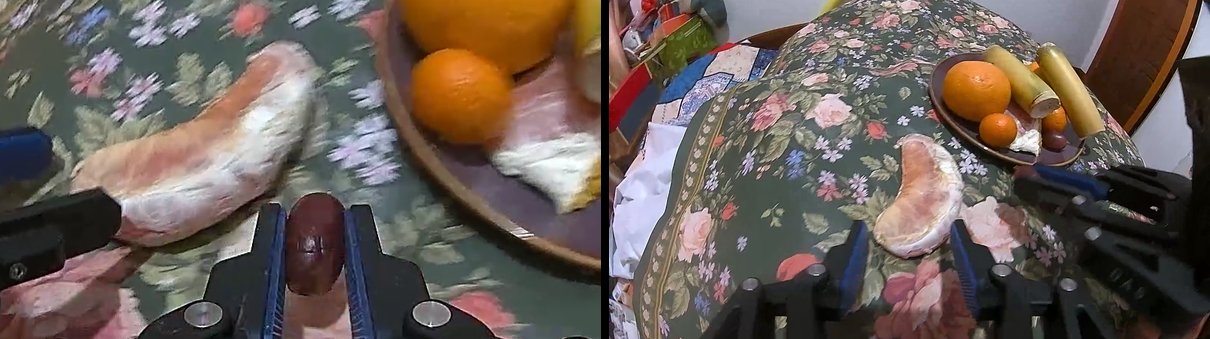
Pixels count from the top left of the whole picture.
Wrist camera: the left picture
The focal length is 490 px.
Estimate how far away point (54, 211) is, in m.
0.108
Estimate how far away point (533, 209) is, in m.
0.139
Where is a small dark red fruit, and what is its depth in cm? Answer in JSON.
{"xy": [314, 243], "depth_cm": 10.6}
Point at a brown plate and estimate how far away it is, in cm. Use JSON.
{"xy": [560, 251], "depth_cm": 12.1}
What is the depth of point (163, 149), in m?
0.156
